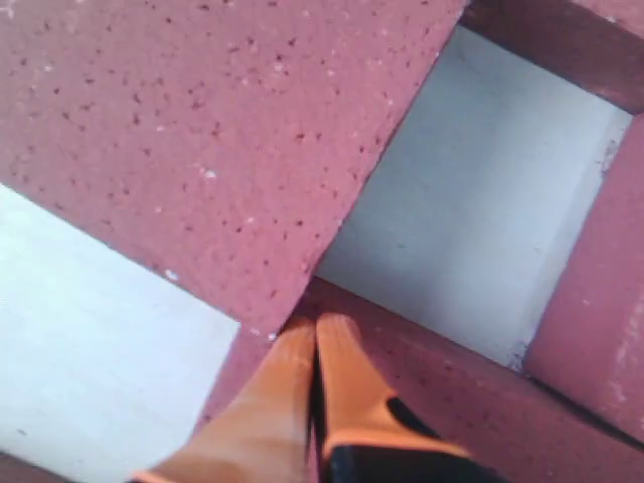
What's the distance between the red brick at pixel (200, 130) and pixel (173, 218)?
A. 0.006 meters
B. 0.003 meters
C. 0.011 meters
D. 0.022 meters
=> D
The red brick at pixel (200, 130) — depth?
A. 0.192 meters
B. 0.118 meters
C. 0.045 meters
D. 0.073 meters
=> B
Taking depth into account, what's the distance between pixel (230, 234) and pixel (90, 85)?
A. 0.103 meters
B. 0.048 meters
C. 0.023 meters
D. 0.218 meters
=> B
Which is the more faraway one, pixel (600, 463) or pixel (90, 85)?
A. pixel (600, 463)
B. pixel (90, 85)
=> A
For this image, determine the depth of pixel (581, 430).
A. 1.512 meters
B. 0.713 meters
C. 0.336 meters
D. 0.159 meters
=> D
